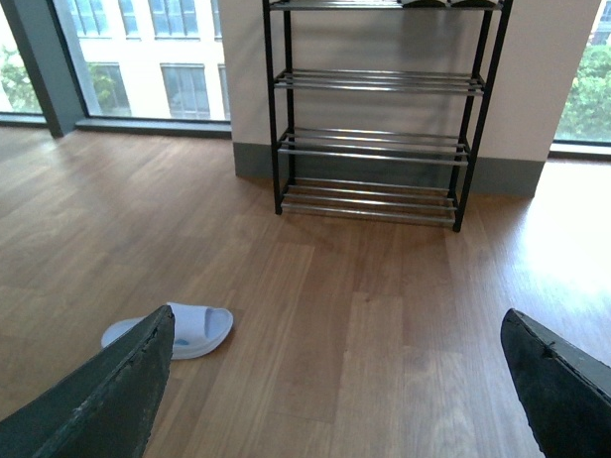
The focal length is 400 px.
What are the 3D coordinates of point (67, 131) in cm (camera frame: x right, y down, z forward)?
(-100.5, -41.4, 165.8)

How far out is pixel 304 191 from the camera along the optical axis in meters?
1.242

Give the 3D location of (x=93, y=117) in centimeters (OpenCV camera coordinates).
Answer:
(-93.8, -49.5, 174.0)

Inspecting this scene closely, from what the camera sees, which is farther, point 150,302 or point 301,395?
point 150,302

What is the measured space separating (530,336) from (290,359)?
65.5 cm

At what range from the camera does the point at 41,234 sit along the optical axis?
40.91 inches

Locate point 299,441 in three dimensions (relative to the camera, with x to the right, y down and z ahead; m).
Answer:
(-0.010, 0.316, 0.582)

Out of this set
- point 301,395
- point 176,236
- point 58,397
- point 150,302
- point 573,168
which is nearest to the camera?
point 58,397

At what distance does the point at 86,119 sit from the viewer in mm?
1720

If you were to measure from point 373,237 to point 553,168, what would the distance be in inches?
31.37

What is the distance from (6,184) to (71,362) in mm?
892

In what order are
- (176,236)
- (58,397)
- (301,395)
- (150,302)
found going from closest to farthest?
(58,397), (301,395), (150,302), (176,236)

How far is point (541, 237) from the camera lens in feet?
3.345

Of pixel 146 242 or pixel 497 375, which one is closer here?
pixel 497 375

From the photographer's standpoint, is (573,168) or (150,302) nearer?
(150,302)

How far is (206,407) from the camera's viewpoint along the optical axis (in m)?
0.629

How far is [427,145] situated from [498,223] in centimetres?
30.9

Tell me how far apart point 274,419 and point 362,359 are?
0.187 metres

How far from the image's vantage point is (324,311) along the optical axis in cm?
79.9

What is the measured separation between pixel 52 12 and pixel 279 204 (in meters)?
1.242

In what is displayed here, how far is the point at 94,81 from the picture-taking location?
1698 millimetres

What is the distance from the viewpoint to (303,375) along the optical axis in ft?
2.219

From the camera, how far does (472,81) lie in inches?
40.06
